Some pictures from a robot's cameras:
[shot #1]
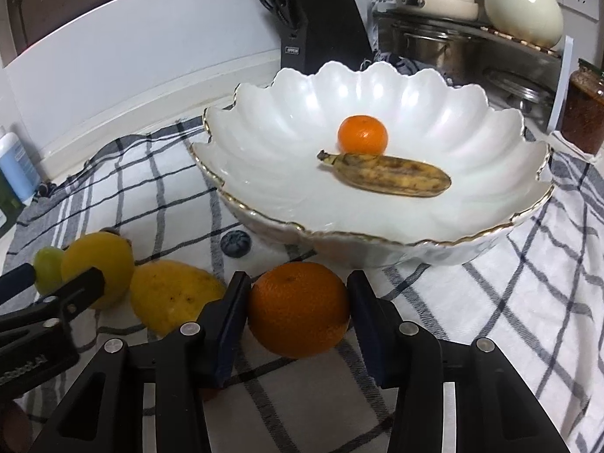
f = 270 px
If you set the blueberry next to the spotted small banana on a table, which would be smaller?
The blueberry.

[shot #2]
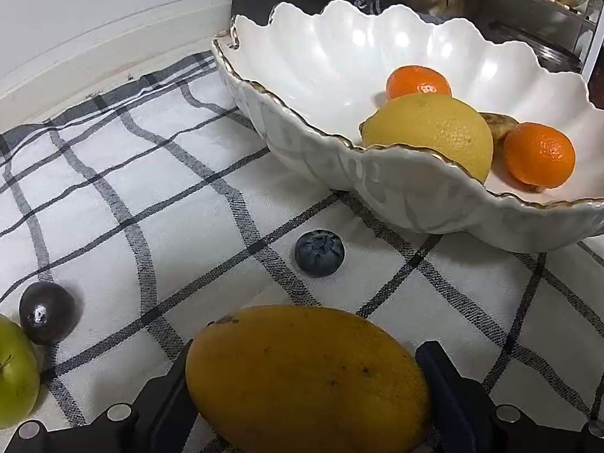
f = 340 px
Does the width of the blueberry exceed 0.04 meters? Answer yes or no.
No.

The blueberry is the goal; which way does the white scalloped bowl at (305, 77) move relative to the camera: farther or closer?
Closer.

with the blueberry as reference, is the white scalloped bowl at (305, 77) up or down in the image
Up.

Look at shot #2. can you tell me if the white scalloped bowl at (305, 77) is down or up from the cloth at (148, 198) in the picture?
Up.

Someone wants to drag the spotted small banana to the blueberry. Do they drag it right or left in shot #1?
Left.

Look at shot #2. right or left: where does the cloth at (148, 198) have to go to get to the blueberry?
Right.

